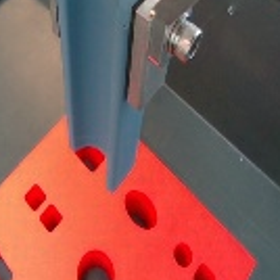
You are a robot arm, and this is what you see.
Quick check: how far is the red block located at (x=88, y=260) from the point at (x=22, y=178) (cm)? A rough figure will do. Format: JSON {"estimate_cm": 10}
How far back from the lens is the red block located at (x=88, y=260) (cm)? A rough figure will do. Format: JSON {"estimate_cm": 34}
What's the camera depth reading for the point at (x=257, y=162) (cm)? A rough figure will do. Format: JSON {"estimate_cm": 44}
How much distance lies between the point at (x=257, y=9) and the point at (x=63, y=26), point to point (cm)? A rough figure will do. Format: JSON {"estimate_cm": 24}
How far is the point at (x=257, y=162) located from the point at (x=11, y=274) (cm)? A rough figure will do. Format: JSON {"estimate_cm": 32}
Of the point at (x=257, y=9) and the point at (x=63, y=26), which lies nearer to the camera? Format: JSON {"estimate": "point at (x=63, y=26)"}
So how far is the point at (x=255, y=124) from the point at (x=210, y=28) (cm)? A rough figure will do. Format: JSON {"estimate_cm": 10}
